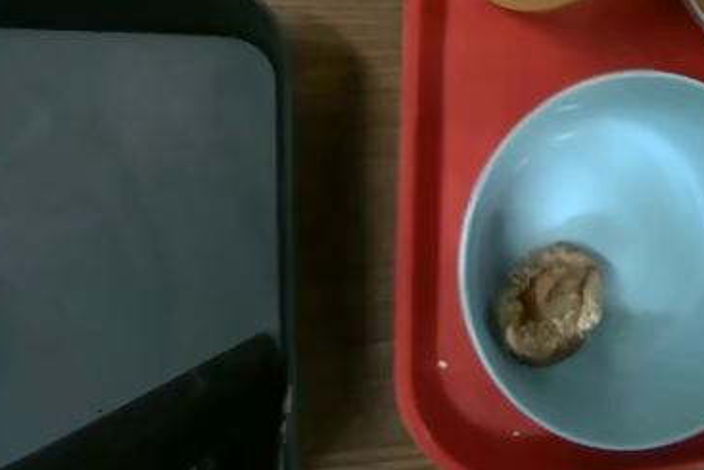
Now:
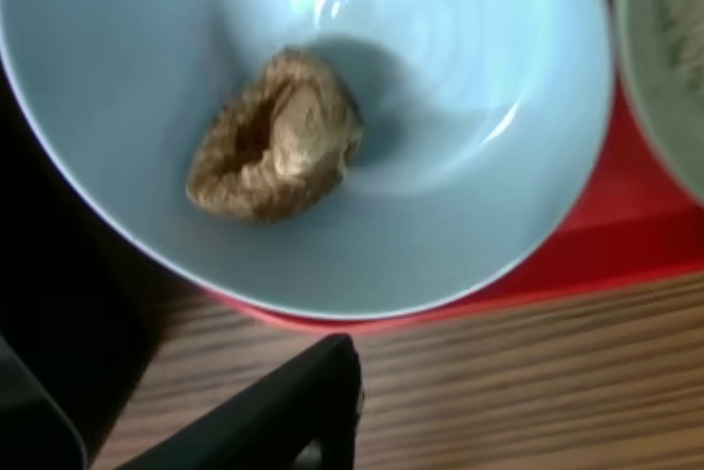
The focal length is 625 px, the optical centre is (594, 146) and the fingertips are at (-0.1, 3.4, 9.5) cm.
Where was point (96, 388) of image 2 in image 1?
out of view
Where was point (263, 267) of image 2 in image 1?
[541, 397]
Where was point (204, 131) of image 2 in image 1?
[491, 290]
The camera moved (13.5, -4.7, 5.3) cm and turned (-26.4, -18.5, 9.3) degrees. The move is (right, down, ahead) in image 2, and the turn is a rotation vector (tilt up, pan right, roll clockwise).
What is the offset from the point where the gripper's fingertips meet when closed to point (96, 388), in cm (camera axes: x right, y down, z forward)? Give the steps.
In image 1: out of view, so can't triangulate
Depth ≈ 17.9 cm
Right of the camera ≈ -14.5 cm
Down from the camera ≈ 7.0 cm
From the fingertips = (right, down, depth) - fingertips = (-14.5, 7.0, 17.9) - (-0.1, 3.4, 9.5) = (-14.4, 3.6, 8.4) cm
Between the fingers? no
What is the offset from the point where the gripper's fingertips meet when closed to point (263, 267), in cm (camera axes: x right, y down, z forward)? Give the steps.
In image 1: (541, 397)
Lens distortion: small
Corrected for the turn = (541, 397) rotated by (26.4, 18.5, -9.3) degrees = (762, 87)
Parallax in x = 762 - 263 = 499 px
Pixels from centre = 762 - 594 = 168 px
Depth = (focal length × move right - pixels from centre × move ahead) / parallax = (625 × 13.5 - 168 × 5.3) / 499 = (8437.5 - 890.4) / 499 = 7547.1 / 499 = 15.1 cm
Right of the camera = (x - centre x) × depth / focal length = (263 - 594) × 15.1 / 625 = -8.0 cm
Down from the camera = (y - centre y) × depth / focal length = (267 - 146) × 15.1 / 625 = 2.9 cm
From the fingertips = (right, down, depth) - fingertips = (-8.0, 2.9, 15.1) - (-0.1, 3.4, 9.5) = (-7.9, -0.5, 5.6) cm
Between the fingers? no
